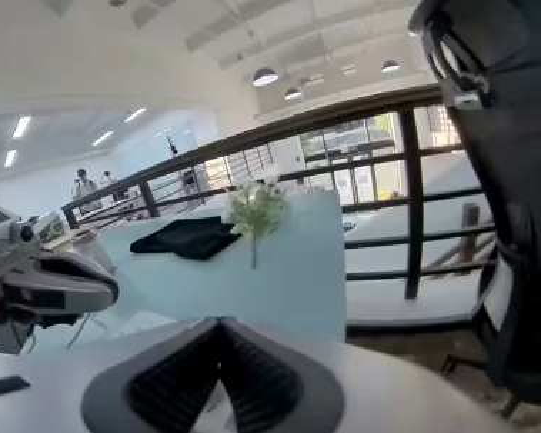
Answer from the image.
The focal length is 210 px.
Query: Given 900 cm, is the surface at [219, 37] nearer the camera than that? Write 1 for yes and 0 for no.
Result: 1
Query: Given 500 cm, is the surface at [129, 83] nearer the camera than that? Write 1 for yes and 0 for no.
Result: 1
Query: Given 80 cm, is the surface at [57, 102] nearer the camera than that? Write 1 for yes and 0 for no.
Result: 0
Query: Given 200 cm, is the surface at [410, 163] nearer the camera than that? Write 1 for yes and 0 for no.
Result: 1
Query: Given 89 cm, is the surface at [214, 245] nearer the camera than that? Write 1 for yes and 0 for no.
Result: 1
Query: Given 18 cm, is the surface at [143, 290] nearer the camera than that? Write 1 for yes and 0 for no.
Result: 0
